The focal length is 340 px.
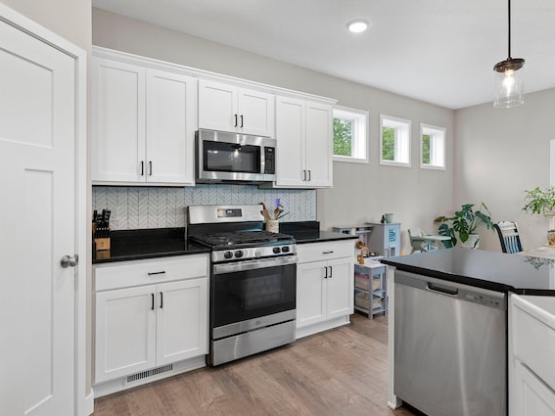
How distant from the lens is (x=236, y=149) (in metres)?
2.98

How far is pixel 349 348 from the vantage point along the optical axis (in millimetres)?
2880

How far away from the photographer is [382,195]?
4760 millimetres

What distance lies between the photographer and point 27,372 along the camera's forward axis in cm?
171

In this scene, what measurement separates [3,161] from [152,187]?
136 cm

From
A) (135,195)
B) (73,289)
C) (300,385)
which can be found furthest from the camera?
(135,195)

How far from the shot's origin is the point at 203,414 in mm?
2025

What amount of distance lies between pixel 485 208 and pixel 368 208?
2.24 meters

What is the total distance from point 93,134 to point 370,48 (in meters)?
2.68

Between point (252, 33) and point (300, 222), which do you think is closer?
point (252, 33)

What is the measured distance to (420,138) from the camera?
5.26 meters

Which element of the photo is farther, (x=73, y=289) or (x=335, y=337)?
(x=335, y=337)

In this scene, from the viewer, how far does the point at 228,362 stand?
8.70 feet

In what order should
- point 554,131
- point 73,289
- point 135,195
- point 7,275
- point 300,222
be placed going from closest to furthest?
point 7,275, point 73,289, point 135,195, point 300,222, point 554,131

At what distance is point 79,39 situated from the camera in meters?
1.98

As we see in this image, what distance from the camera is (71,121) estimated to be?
1922 millimetres

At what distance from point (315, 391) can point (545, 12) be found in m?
3.43

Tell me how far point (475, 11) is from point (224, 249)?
2756mm

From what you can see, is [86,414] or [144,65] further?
[144,65]

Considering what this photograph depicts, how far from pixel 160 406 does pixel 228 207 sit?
1709 millimetres

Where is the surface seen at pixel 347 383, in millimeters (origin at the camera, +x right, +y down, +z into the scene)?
(497, 1230, 2337)

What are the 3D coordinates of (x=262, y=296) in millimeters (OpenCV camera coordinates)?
(-118, 725, 2762)

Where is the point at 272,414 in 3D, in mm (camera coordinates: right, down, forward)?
(-27, 1238, 2010)
